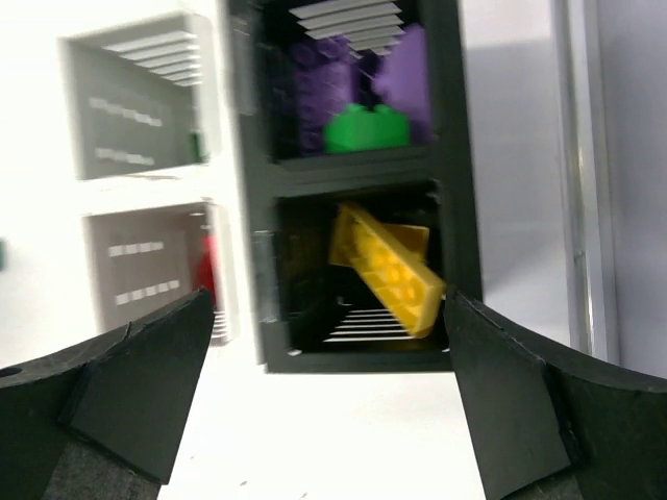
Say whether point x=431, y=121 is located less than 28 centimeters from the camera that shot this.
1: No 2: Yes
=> 2
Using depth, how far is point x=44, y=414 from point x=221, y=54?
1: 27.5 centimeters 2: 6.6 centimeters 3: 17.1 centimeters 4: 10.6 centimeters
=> 3
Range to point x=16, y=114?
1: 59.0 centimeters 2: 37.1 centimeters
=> 2
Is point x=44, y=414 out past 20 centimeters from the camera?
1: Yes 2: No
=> 2
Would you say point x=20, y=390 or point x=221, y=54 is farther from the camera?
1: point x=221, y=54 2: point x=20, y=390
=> 1
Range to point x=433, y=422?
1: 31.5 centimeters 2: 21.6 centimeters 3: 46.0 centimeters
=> 1
